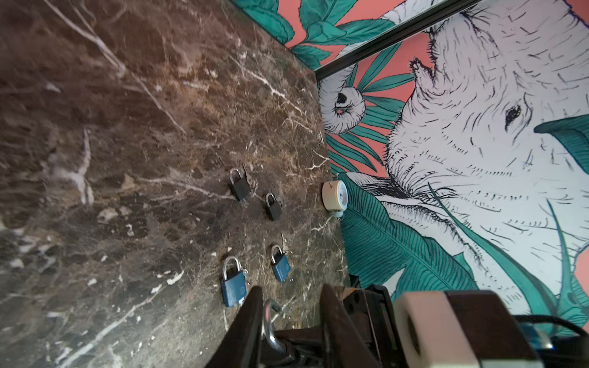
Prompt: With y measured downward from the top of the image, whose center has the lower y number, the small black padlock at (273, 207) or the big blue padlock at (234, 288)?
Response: the small black padlock

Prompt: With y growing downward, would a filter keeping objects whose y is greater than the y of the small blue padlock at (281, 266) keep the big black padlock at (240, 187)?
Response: no

